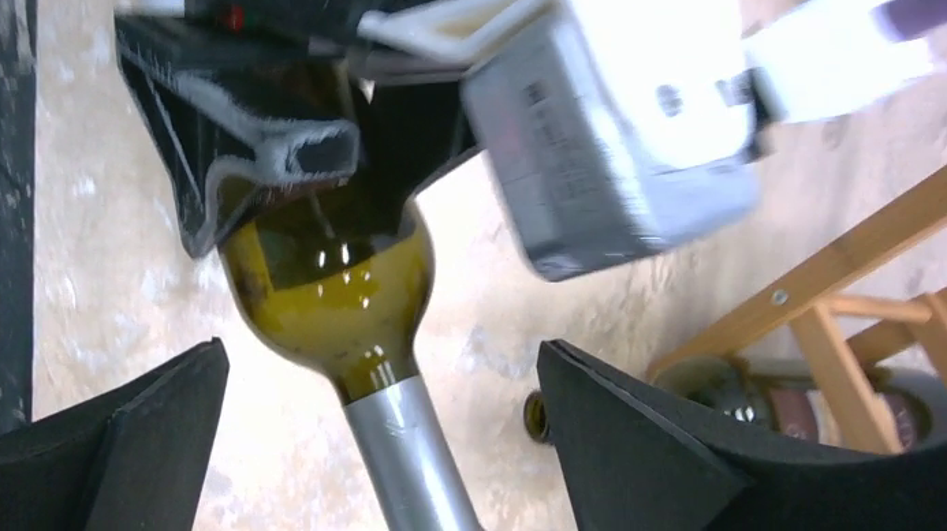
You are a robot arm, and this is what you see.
TCP to the bottle at pixel (x=765, y=393) along tool axis ... 3 inches
hand lateral shift for the bottle at pixel (x=765, y=393) ... 8 inches to the right
